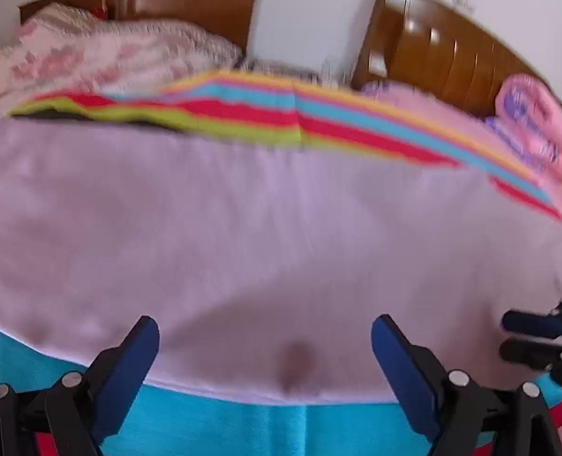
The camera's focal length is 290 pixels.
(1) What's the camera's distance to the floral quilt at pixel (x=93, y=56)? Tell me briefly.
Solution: The camera is 87.6 centimeters from the floral quilt at pixel (x=93, y=56).
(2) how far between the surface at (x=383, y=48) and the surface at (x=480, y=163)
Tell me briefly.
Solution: About 119.4 centimeters.
